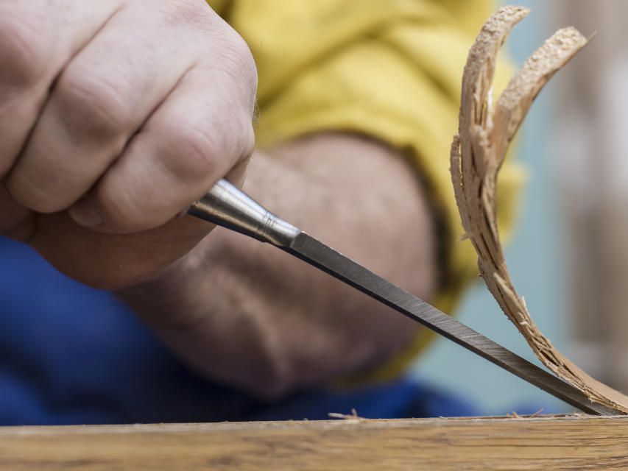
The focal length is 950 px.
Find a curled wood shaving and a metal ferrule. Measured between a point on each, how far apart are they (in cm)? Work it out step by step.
Curled wood shaving: at (486, 165), depth ≈ 23.6 cm
Metal ferrule: at (242, 214), depth ≈ 23.8 cm
Difference in the image plane ≈ 6.2 cm
Depth difference = 23.8 − 23.6 = 0.2 cm
Straight-line distance = √(difference in the image plane² + depth difference²) = √(6.2² + 0.2²) = 6.2 cm
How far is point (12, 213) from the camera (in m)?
0.257
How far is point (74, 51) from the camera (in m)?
0.221
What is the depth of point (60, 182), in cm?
22.4
